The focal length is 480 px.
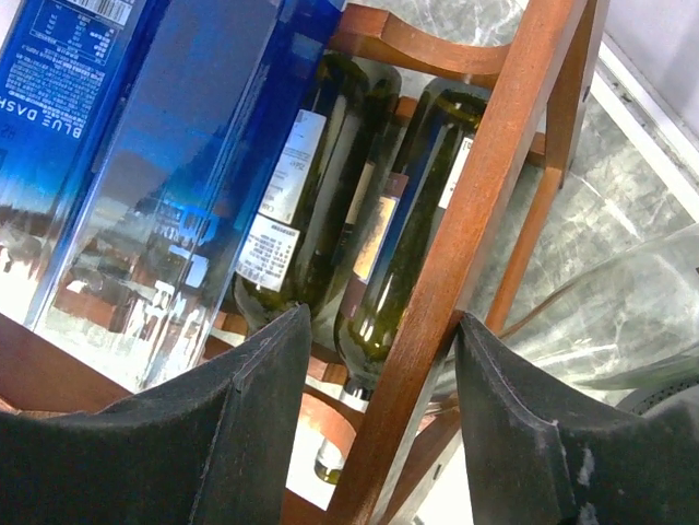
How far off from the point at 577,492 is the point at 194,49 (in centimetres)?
22.9

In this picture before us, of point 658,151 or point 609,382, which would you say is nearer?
point 609,382

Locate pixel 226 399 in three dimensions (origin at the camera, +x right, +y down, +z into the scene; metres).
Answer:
(-0.021, 0.024, 0.084)

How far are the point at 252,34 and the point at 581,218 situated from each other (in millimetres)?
256

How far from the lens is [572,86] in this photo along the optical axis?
198 millimetres

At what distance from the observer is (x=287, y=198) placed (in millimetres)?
263

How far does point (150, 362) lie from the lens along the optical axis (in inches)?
9.55

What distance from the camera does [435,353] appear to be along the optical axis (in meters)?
0.122

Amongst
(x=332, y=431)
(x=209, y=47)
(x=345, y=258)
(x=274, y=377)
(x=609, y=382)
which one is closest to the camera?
(x=274, y=377)

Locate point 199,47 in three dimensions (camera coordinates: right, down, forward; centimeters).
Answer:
(-6.7, -9.7, 22.0)

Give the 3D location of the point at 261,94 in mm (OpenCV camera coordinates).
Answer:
(-41, -78, 226)

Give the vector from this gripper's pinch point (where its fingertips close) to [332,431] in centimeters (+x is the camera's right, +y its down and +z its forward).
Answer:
(-1.8, 6.9, 9.6)

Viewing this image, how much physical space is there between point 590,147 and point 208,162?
276mm

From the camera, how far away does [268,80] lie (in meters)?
0.225

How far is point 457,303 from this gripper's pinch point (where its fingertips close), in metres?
0.033

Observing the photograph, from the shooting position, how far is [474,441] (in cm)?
10.7

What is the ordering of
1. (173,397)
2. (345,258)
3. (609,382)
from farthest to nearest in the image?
(609,382) → (345,258) → (173,397)

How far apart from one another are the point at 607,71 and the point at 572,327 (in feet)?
0.687

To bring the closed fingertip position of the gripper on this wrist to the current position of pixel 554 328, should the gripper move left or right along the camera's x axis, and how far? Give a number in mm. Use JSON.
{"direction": "right", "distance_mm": 137}

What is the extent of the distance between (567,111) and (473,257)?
0.142 metres

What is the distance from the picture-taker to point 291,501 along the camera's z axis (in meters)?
0.139

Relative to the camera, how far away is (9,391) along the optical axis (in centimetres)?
15.6

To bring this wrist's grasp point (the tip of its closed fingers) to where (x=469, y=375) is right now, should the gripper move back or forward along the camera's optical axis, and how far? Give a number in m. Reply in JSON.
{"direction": "back", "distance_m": 0.037}

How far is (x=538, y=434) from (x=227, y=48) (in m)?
0.218

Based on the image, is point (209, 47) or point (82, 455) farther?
point (209, 47)

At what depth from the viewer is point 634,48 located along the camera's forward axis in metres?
0.356

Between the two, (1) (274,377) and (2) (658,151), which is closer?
(1) (274,377)
